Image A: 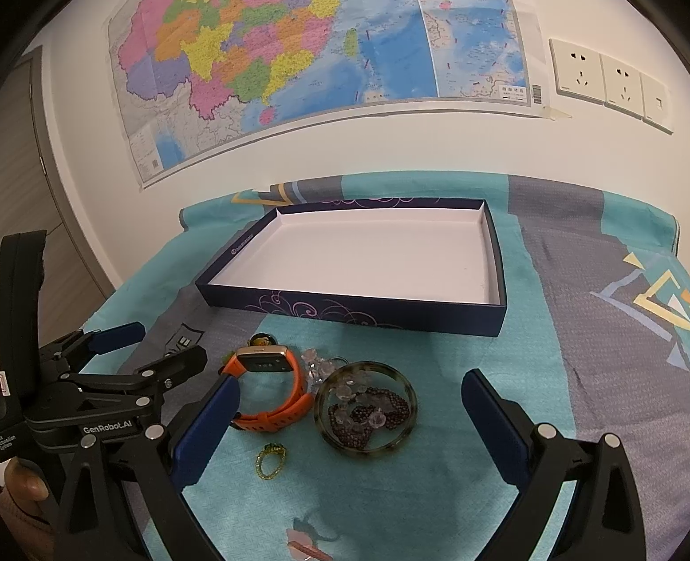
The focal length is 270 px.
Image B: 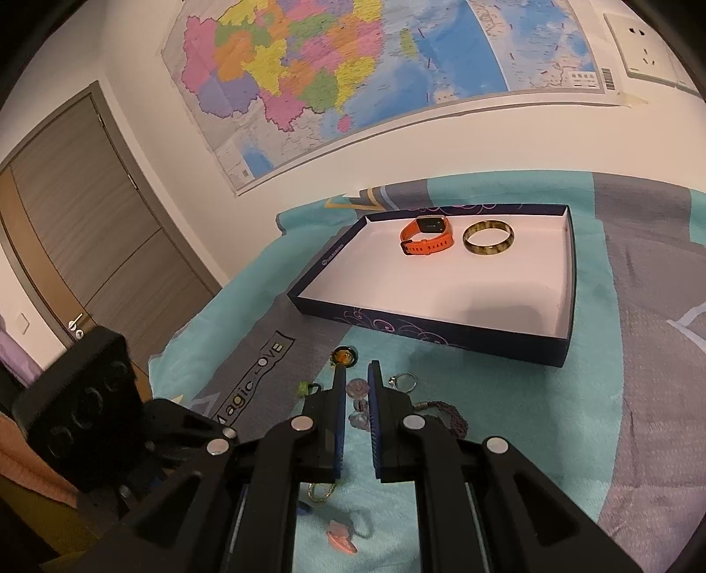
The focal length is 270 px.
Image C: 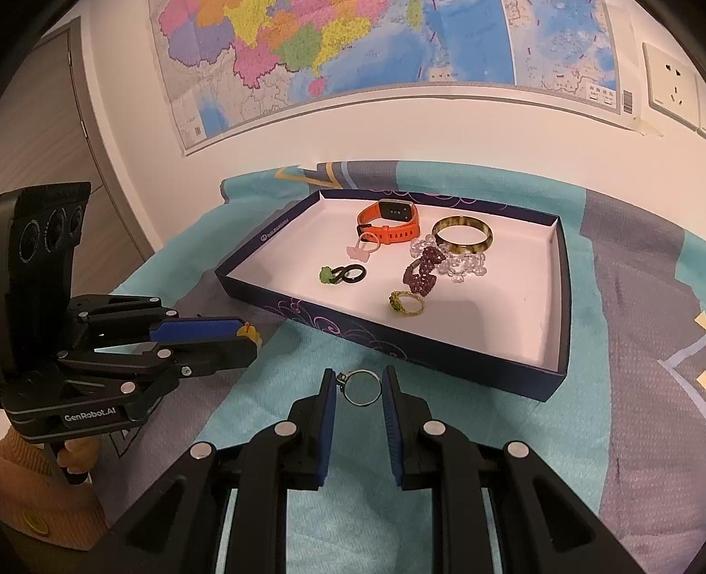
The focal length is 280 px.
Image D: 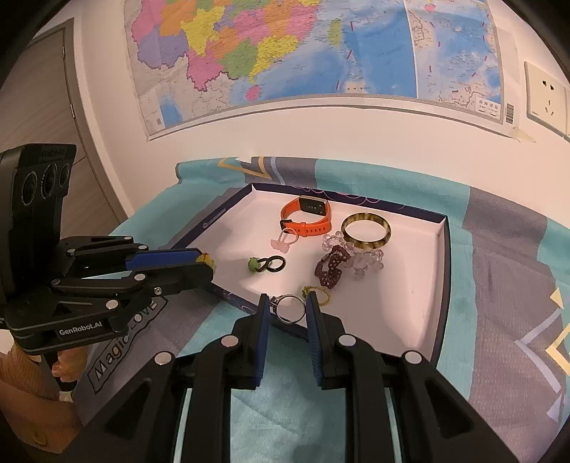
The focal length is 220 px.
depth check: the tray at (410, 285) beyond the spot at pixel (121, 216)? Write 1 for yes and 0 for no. 0
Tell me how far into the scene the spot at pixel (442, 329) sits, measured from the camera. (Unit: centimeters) ~12.3cm.
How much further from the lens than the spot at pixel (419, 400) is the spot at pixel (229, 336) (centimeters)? ~3.6cm.
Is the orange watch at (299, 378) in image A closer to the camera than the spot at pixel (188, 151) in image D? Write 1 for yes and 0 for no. 1
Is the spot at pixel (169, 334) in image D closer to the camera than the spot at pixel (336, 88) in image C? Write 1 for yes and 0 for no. 1
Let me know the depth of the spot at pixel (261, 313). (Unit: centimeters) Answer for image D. ~10.0cm.
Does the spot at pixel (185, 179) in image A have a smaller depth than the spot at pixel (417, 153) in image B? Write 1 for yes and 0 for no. 0
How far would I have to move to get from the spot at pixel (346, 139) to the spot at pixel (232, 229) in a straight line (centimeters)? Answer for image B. ~71.2cm.
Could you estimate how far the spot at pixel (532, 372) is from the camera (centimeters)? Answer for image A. ~14.3cm.
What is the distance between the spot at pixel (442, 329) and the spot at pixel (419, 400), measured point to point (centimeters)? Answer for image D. ~11.0cm.
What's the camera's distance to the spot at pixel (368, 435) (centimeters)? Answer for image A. ~13.8cm.
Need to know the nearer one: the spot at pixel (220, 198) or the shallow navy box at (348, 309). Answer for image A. The shallow navy box at (348, 309).
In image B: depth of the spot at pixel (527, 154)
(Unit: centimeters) ~26.6cm.
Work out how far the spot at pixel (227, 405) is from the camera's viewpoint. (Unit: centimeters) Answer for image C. ~17.2cm.
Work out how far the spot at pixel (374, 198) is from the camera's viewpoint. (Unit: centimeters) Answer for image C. ~32.6cm.
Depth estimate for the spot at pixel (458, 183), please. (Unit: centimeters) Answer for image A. ~35.1cm.
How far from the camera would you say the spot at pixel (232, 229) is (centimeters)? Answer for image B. ~95.5cm.
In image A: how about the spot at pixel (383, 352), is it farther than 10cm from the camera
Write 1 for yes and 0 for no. 1
